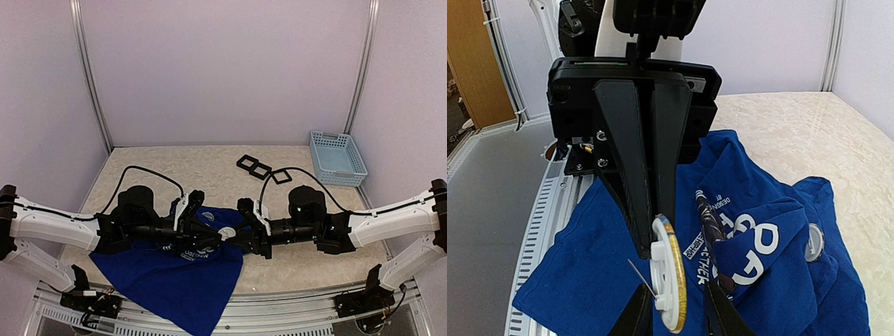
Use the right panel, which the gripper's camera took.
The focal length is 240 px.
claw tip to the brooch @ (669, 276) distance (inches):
1.2
